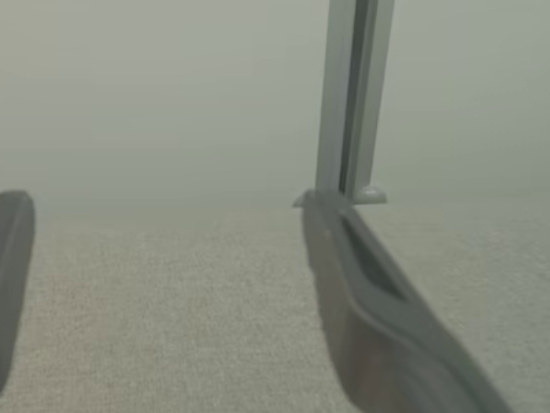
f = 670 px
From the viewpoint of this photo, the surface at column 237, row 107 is 29.3 in away.
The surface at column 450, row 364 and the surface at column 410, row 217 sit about 16.7 in from each other.
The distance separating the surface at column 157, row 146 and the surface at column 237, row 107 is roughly 3.9 in.
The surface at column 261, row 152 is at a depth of 30.5 in.
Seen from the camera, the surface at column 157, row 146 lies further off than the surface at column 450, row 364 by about 26.1 in.
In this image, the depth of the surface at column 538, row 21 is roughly 30.5 in.
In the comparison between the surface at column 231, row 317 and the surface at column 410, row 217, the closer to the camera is the surface at column 231, row 317.
